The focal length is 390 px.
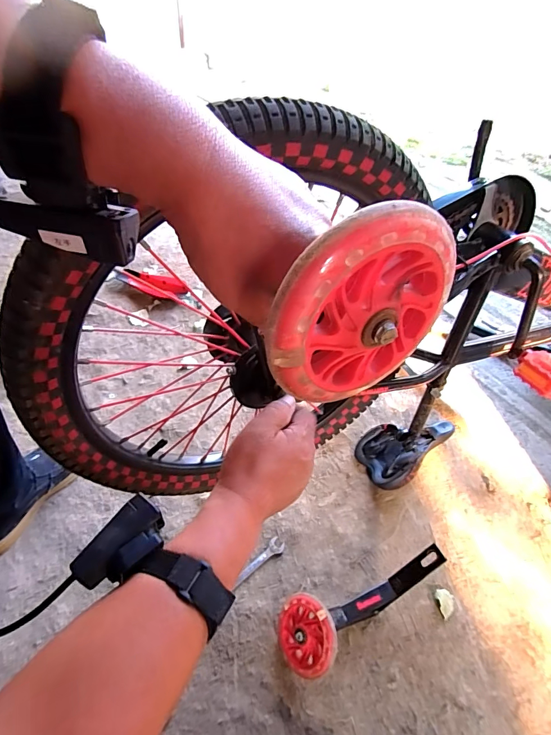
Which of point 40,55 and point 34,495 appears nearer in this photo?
point 40,55

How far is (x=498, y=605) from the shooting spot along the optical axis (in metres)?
0.69

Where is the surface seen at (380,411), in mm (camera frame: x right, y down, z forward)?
(257, 106, 958)

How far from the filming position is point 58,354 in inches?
13.55

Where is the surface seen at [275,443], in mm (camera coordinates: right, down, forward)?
(0, 68, 355)

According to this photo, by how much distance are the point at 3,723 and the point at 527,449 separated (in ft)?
3.19

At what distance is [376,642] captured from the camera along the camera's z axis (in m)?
0.65

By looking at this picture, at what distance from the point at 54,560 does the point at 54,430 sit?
46.0 cm

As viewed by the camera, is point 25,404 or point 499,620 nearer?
point 25,404

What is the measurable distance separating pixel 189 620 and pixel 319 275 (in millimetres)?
235

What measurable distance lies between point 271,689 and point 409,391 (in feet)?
2.22

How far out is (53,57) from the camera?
160mm

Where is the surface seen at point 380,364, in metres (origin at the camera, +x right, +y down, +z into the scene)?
(0.060, -0.002, 0.225)

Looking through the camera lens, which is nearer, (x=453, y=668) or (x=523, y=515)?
(x=453, y=668)

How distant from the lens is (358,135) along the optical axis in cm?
32.7

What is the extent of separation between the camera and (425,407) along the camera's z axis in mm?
750

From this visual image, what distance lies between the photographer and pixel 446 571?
28.69 inches

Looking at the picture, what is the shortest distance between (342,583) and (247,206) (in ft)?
2.34

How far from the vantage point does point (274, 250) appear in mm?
209

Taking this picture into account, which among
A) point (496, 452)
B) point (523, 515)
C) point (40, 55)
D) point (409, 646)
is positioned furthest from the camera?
point (496, 452)

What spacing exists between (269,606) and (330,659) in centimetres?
14.0

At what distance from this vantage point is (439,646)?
64.8 cm

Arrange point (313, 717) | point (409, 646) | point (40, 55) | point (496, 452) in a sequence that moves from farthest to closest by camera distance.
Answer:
point (496, 452) > point (409, 646) > point (313, 717) > point (40, 55)
